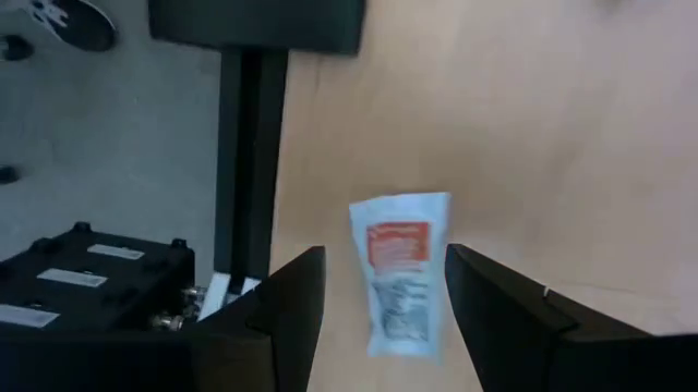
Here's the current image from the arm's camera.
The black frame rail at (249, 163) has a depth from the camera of 10.8 centimetres.
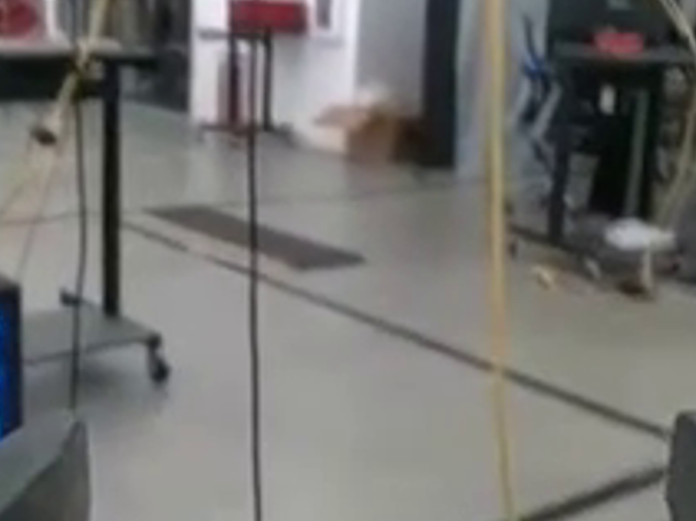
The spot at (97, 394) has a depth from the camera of 266.4 centimetres.
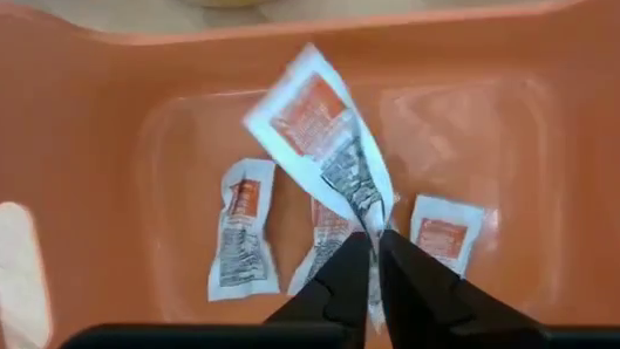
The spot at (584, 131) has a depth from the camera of 14.0 centimetres.
